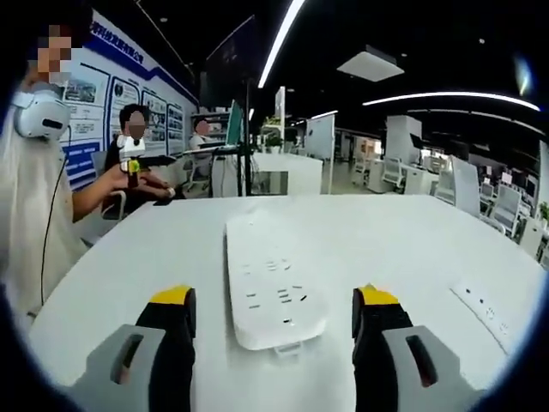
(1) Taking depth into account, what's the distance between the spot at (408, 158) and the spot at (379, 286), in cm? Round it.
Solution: 654cm.
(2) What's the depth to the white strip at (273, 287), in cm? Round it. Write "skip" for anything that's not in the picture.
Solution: 14cm.
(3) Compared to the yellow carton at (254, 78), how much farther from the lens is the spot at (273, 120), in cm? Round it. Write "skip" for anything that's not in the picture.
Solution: skip
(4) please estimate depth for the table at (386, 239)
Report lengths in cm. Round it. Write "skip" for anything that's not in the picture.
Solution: 29cm.
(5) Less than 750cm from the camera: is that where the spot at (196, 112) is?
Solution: Yes.
